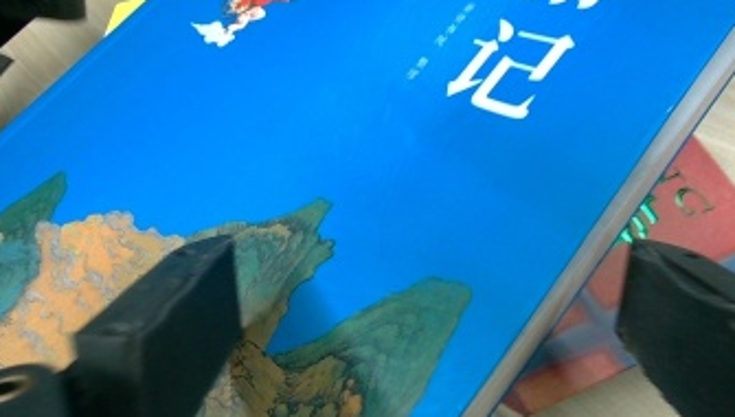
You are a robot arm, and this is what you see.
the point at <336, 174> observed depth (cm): 12.1
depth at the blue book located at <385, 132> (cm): 12.2
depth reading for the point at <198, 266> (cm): 7.6
